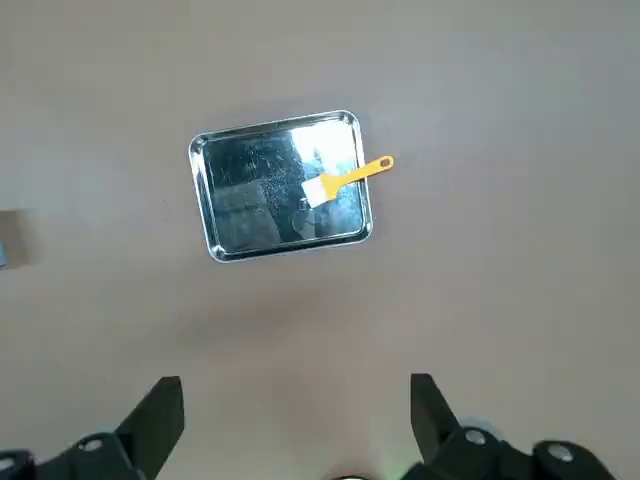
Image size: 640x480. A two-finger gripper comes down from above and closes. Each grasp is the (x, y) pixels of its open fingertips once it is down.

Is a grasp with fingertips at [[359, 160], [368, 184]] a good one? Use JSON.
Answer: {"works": true}

